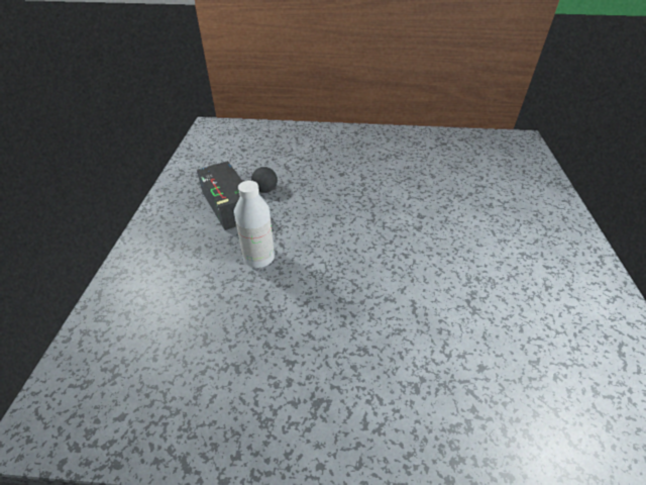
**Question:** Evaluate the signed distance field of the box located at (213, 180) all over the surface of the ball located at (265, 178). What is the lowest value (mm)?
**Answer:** Approximately 27 millimeters.

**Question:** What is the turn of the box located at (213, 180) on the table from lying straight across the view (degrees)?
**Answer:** Approximately 60 deg.

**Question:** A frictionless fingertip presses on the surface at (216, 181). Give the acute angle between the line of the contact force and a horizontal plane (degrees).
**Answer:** Approximately 90 deg.

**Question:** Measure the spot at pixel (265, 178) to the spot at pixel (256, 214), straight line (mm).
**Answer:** Approximately 216 millimeters.

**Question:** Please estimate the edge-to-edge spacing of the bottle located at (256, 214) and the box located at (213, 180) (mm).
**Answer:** Approximately 68 millimeters.

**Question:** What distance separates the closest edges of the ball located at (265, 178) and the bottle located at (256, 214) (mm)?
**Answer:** Approximately 146 millimeters.

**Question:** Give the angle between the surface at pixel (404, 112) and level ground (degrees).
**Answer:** Approximately 90 deg.

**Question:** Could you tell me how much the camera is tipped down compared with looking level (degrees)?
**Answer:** Approximately 44 deg.

